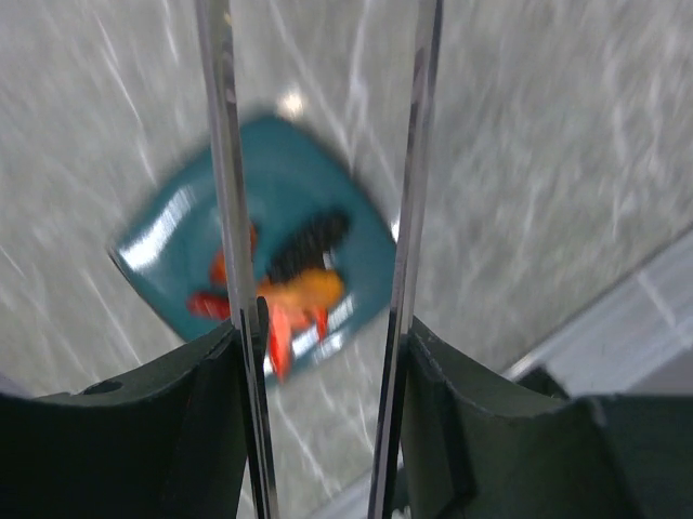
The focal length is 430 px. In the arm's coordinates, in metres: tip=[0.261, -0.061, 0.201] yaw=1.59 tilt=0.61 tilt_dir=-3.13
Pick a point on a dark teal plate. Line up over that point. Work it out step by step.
Dark teal plate: pixel (165, 253)
Where the gripper would land: (337, 225)
Gap right in the picture ~ -0.132 m
Gap up in the picture ~ -0.024 m
Picture right, in the arm's axes = (cos(yaw), sin(yaw)) = (cos(1.59), sin(1.59)) = (-0.019, 1.000)
Picture up, in the arm's axes = (-sin(yaw), cos(yaw)) = (-1.000, -0.019)
Move = gap right * picture right + gap up * picture up = -0.132 * (-0.019, 1.000) + (-0.024) * (-1.000, -0.019) = (0.027, -0.132) m
Target = tip + move = (0.261, -0.061) + (0.027, -0.132) = (0.288, -0.193) m
Distance to move = sqrt(0.027**2 + (-0.132)**2) = 0.135 m
Lined up to begin with (within 0.02 m)? 0.135 >= 0.02, so no
